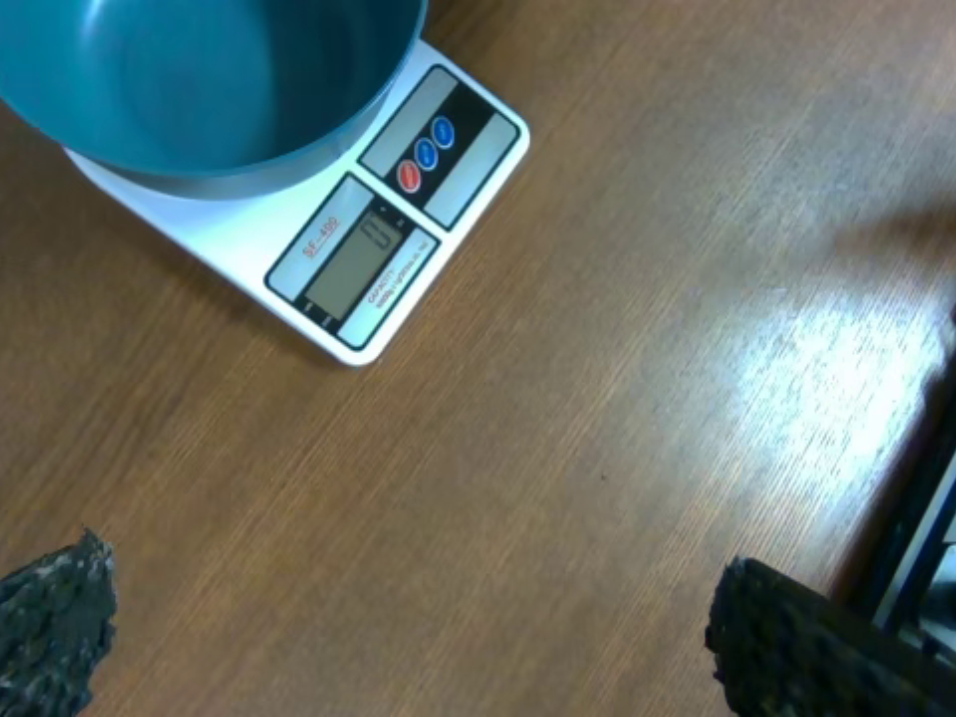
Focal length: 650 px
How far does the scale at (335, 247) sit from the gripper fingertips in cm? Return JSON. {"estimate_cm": 22.6}
